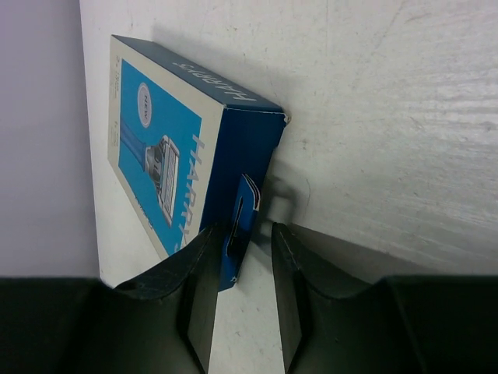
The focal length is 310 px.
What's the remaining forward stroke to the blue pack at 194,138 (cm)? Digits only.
2.9

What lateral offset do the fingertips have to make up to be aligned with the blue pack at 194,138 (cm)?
left by 2.2

